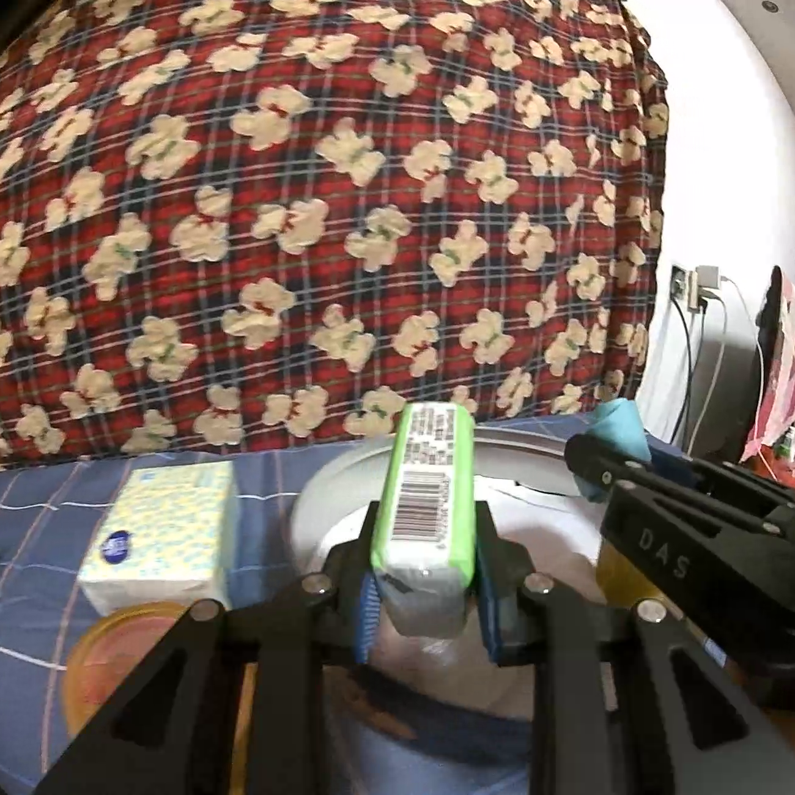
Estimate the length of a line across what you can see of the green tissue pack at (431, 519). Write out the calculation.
Real span ≈ 2.5 cm
Edge pixels: (377, 517), (476, 521)
Apparent span = sqrt((476 - 377)^2 + (521 - 517)^2) = 99 px
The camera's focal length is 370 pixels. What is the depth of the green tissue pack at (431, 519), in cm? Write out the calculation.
Distance = focal length * real span / apparent span = 370 * 2.5 / 99 = 9.3 cm
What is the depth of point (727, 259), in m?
0.668
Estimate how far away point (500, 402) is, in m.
0.517
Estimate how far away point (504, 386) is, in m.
0.508
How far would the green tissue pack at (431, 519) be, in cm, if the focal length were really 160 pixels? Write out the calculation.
Distance = focal length * real span / apparent span = 160 * 2.5 / 99 = 4.0 cm
